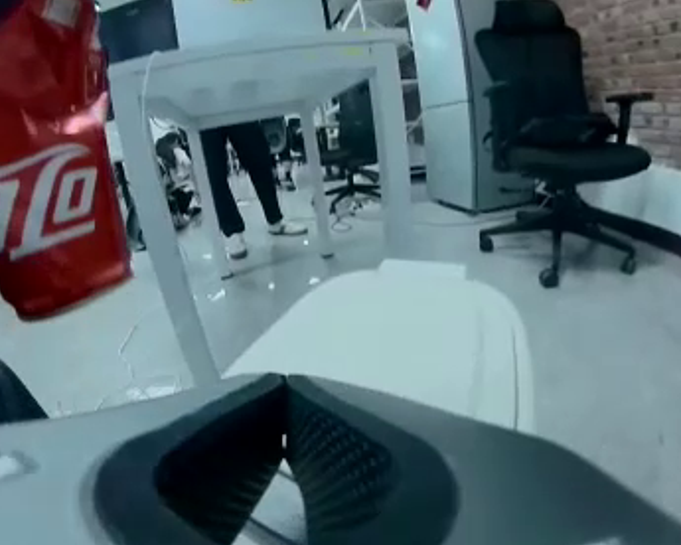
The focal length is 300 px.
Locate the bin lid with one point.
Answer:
[413,324]

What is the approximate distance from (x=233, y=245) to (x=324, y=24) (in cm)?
124.1

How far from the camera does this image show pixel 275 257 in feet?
5.027

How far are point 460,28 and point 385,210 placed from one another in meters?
1.448

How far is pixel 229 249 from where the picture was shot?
1.580 m

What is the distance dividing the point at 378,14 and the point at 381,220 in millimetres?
2487

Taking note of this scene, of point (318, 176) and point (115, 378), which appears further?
point (318, 176)

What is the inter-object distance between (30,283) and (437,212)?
2.030 m

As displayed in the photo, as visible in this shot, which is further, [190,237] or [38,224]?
[190,237]

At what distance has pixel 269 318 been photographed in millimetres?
1028

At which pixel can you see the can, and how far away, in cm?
(40,151), 6.5 cm

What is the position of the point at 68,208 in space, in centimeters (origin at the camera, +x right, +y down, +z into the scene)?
(-9.5, -2.0, 7.6)

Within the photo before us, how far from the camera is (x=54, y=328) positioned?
0.961m

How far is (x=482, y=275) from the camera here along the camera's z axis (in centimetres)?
113.4

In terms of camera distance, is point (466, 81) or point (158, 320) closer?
point (158, 320)

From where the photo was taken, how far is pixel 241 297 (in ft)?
3.880

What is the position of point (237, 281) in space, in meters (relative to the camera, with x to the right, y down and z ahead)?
(-0.470, 0.048, 1.319)

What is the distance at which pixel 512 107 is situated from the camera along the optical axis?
1.016 meters

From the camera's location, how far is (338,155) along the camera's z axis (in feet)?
6.507
